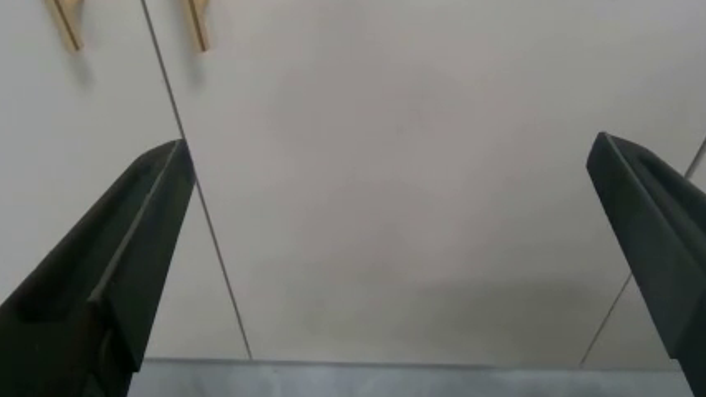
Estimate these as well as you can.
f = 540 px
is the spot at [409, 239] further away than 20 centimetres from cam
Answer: yes
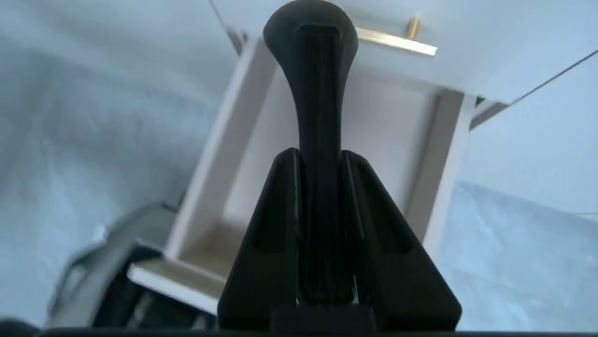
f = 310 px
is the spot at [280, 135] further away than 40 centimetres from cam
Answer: yes
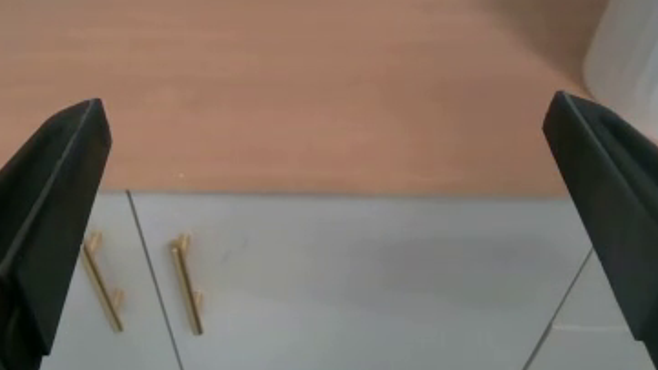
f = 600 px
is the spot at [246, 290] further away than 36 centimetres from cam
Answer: yes
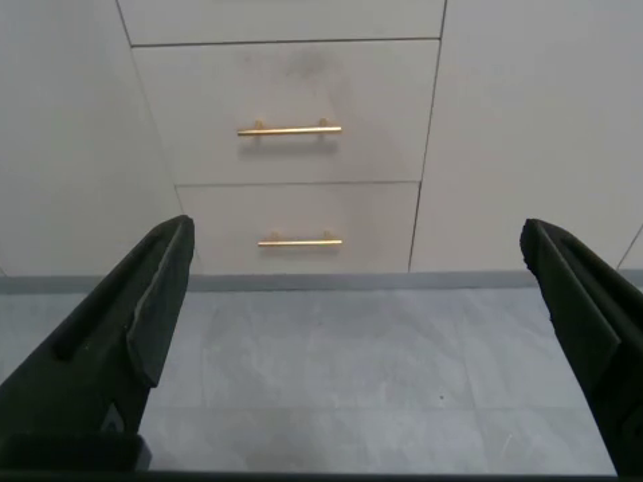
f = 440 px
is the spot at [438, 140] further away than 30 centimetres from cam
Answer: yes
